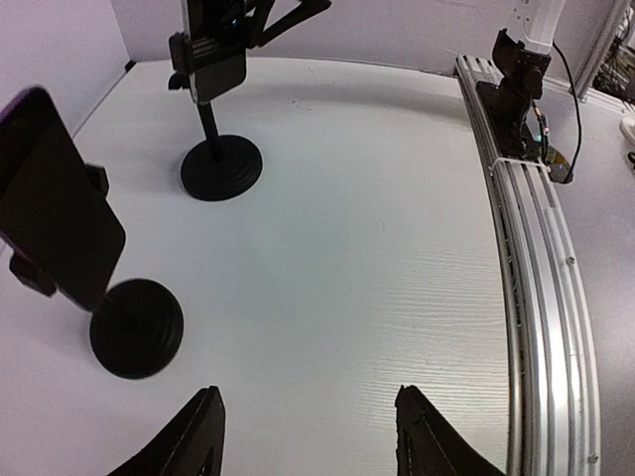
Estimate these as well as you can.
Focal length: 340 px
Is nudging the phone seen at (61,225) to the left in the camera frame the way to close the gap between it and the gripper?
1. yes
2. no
2

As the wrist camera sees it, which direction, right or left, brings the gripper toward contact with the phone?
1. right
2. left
2

